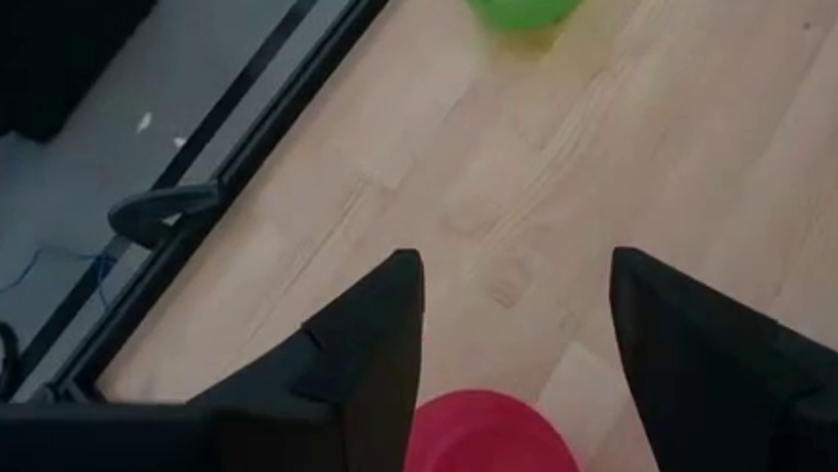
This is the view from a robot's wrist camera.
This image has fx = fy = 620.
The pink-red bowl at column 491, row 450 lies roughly 11.5 inches from the fingertips.
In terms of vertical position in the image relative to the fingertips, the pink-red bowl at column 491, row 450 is further down.
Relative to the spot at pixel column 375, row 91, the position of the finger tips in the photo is lower.
